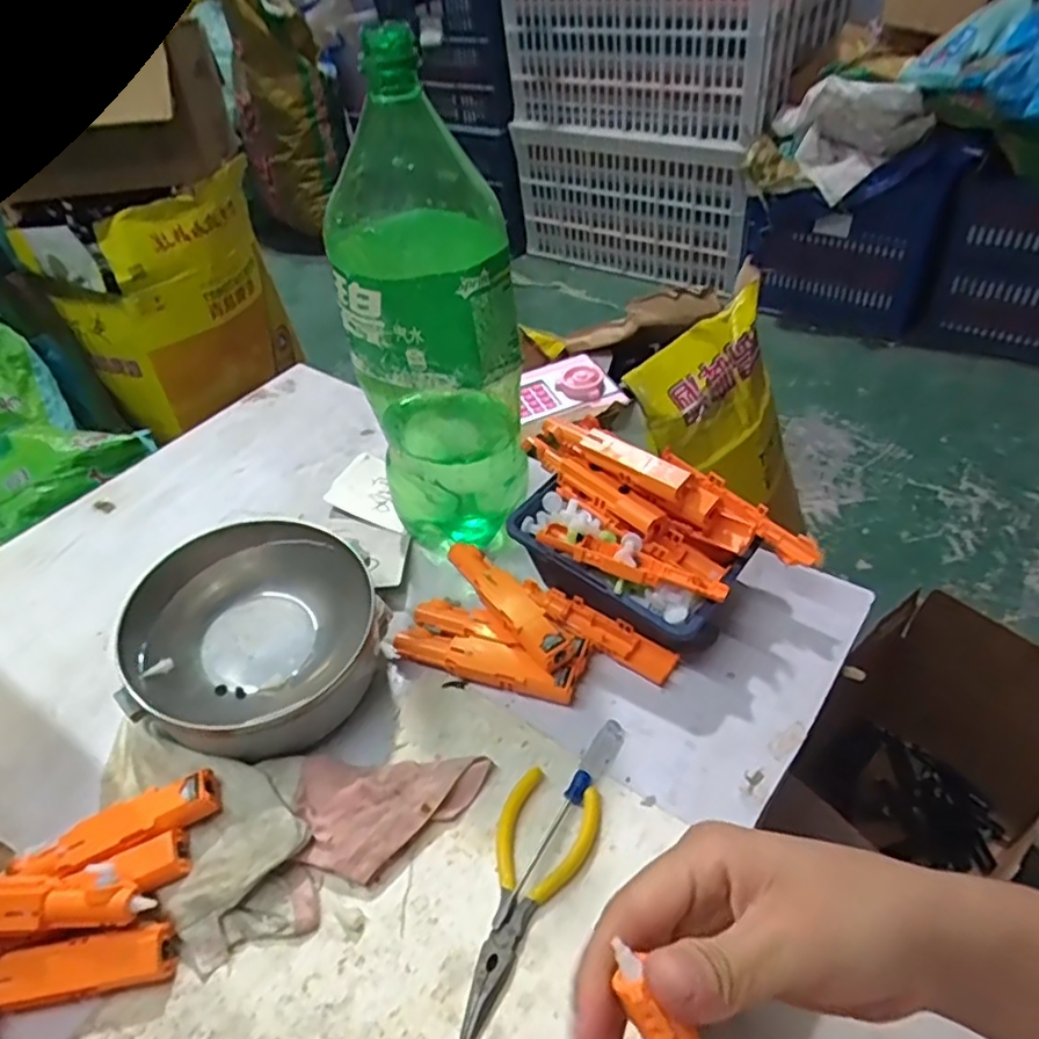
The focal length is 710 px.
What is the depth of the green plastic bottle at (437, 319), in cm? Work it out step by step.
Edges: (370, 26), (484, 548)
Actual size across the view ≈ 34.5 cm
Apparent size = √((484 − 370)² + (548 − 26)²) = 534 px
Depth = focal length × actual size ÷ apparent size = 710 × 34.5 ÷ 534 = 45.9 cm
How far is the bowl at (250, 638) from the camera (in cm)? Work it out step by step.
Edges: (114, 635), (384, 635)
Actual size across the view ≈ 16.8 cm
Apparent size = 384 − 114 = 270 px
Depth = focal length × actual size ÷ apparent size = 710 × 16.8 ÷ 270 = 44.2 cm
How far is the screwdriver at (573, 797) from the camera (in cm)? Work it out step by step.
Edges: (622, 729), (492, 923)
Actual size across the view ≈ 12.7 cm
Apparent size = √((622 − 492)² + (923 − 729)²) = 234 px
Depth = focal length × actual size ÷ apparent size = 710 × 12.7 ÷ 234 = 38.5 cm
